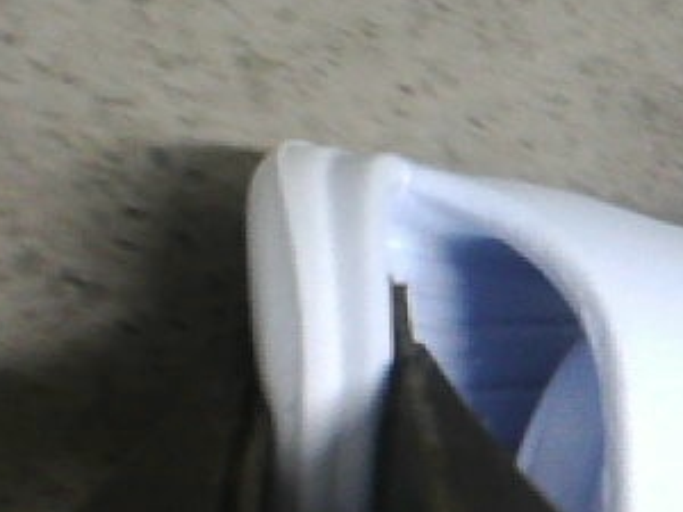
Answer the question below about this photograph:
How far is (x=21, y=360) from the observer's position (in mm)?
130

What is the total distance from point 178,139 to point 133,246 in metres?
0.02

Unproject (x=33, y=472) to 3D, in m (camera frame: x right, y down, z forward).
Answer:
(-0.035, 0.024, 0.129)

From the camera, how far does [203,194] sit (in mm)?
151

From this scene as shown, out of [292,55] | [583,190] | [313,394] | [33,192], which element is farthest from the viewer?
[583,190]

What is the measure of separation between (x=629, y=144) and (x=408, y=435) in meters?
0.14

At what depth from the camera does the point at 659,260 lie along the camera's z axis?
16.4 centimetres

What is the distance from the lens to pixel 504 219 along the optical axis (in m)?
0.15

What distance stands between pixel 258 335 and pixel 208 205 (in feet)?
0.12

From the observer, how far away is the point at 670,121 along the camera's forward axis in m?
0.24

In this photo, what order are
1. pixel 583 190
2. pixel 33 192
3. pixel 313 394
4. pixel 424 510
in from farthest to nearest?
1. pixel 583 190
2. pixel 33 192
3. pixel 313 394
4. pixel 424 510

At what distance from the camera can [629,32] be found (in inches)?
9.16

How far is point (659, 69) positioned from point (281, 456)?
6.24 inches

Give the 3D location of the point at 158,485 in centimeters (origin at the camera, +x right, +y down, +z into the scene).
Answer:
(-1.4, 1.8, 8.8)

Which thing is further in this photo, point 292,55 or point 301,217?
point 292,55

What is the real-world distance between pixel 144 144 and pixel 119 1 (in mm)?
20

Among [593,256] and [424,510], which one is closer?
[424,510]

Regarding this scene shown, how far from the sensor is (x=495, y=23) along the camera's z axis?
7.95 inches

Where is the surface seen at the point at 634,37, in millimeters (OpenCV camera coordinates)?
(62, -46, 234)

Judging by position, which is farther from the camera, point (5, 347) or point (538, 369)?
point (538, 369)

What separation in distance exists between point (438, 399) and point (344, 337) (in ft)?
0.05

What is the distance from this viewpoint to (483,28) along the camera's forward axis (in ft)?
0.66

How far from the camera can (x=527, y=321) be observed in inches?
6.69
